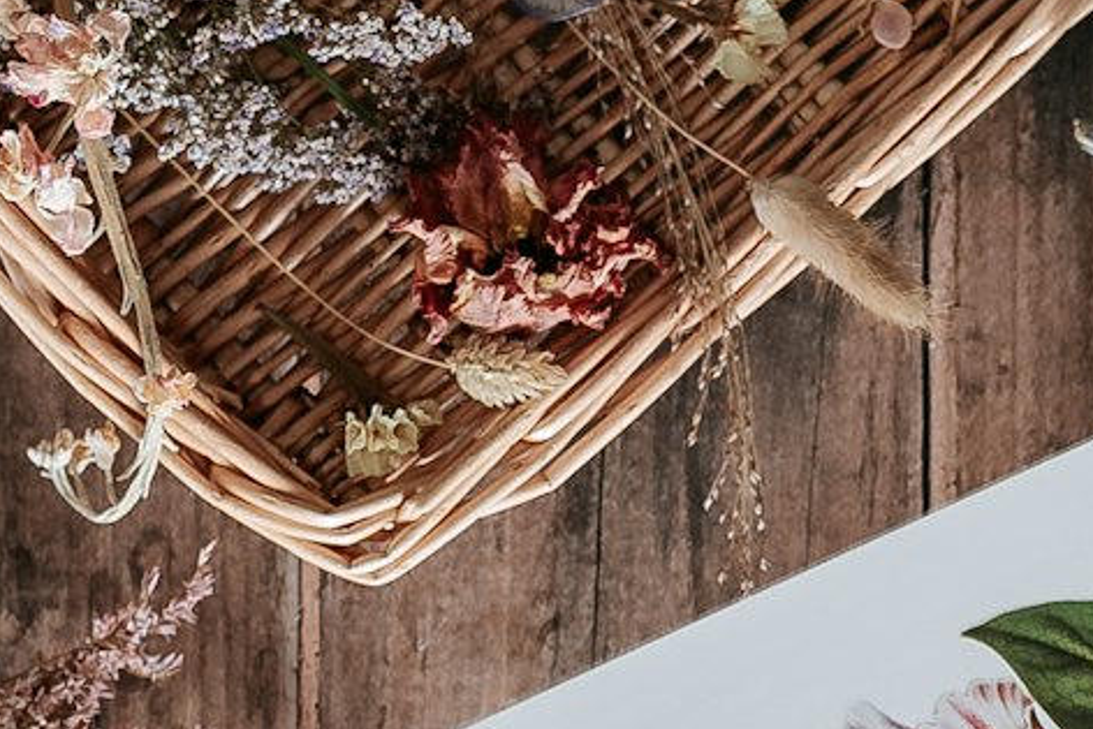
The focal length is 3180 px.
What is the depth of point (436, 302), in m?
0.583
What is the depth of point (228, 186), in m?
0.594
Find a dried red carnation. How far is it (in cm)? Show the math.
Pixel: (519, 239)
Opposite edges: (401, 218), (656, 274)
Size in pixels = sqrt((656 - 401)**2 + (274 - 218)**2) = 261 px
True size ~ 4.7 cm
Distance from the camera = focal length * true size / size in pixels = 3180 * 4.7 / 261 = 57.3 cm
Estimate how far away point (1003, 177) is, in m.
0.649
